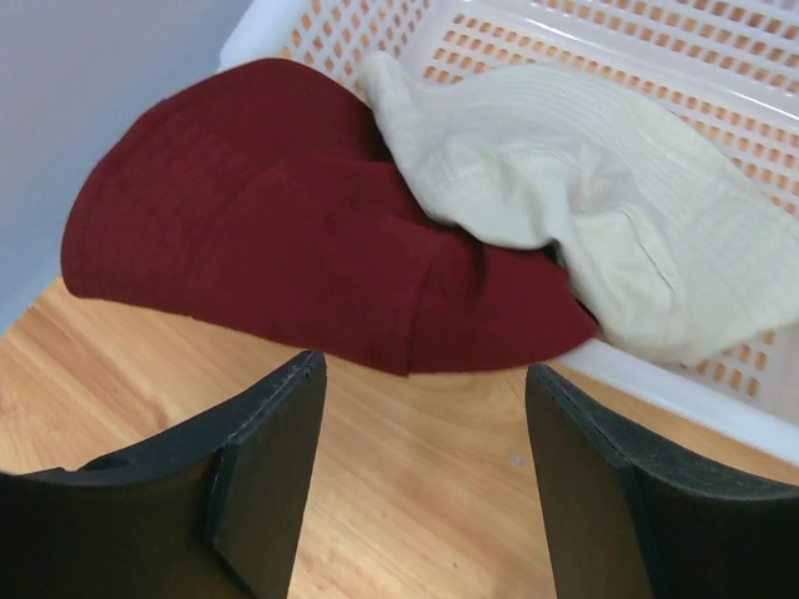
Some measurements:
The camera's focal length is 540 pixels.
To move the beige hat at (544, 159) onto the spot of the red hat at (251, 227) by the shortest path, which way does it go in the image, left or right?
left
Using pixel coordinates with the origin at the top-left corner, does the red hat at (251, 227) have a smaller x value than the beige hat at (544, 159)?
yes
